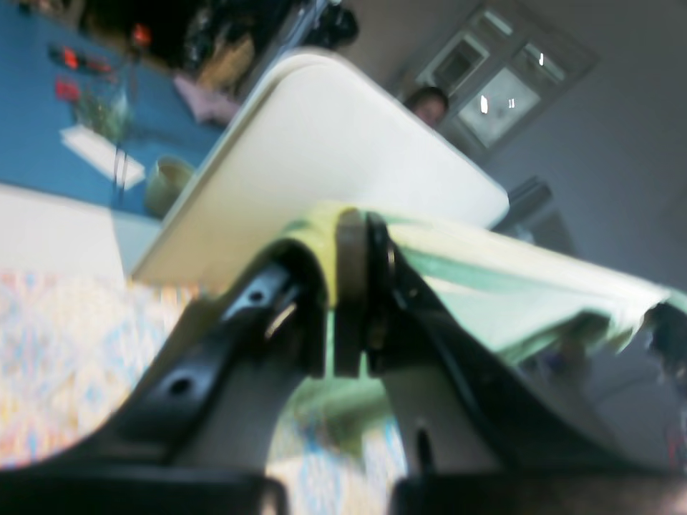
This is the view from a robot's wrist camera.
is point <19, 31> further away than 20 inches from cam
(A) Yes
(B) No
(A) Yes
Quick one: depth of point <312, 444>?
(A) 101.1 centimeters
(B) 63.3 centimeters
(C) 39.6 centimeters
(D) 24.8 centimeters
(B) 63.3 centimeters
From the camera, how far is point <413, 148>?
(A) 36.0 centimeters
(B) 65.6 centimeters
(B) 65.6 centimeters
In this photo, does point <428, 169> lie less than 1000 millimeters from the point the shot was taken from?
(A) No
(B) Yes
(B) Yes
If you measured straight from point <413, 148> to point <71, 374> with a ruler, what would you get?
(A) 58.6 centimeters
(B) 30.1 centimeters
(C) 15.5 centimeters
(A) 58.6 centimeters
